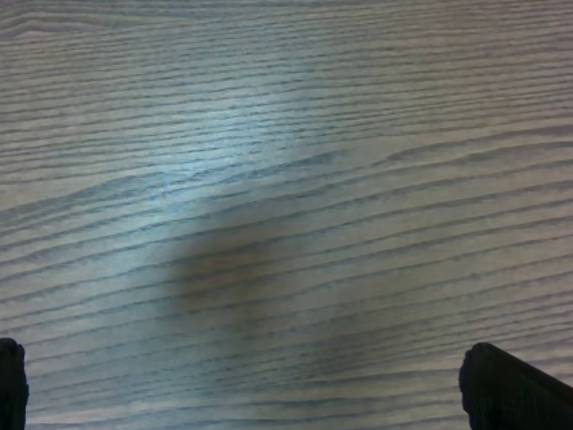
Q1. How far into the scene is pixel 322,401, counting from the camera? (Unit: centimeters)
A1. Approximately 23.9 centimeters

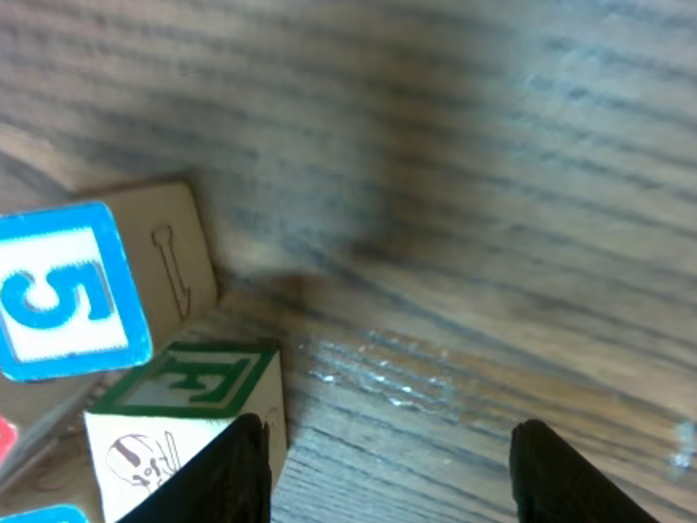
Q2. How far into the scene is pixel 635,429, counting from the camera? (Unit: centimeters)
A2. Approximately 11.9 centimeters

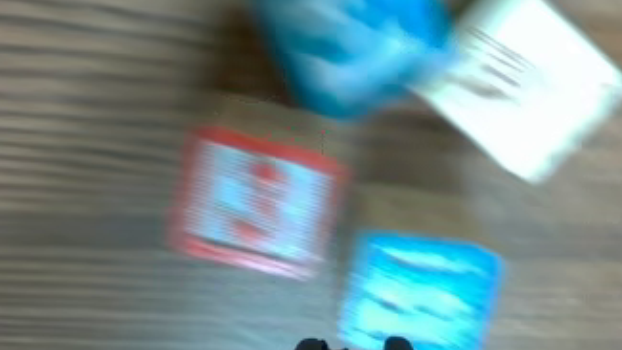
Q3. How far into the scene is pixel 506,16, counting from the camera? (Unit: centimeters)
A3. Approximately 11.7 centimeters

